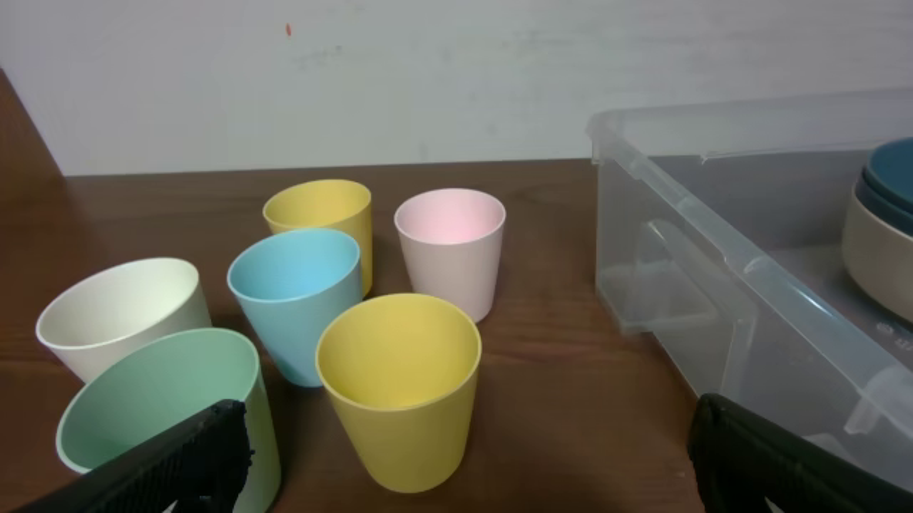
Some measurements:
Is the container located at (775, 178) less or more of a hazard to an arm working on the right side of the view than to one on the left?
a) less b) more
b

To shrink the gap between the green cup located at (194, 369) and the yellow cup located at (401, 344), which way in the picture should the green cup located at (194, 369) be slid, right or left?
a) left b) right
b

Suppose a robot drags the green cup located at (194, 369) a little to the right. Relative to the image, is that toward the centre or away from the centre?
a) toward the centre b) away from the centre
a

